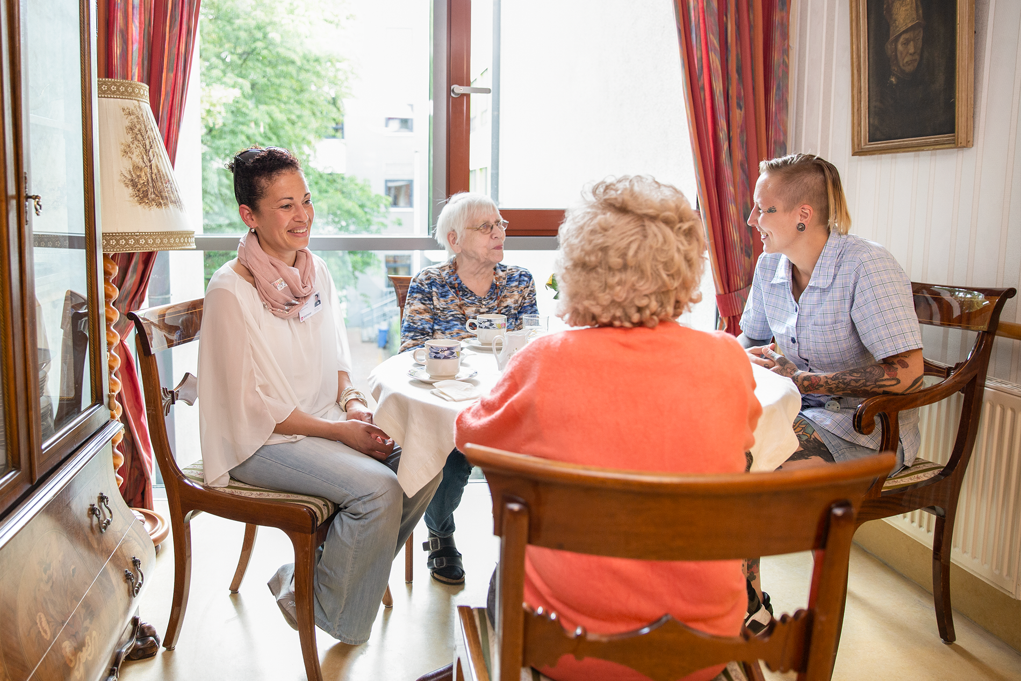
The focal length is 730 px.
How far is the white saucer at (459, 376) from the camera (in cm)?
185.1
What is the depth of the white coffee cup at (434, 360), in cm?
180.6
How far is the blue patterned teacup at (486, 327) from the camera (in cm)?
223.6
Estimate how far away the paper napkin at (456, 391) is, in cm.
169.6
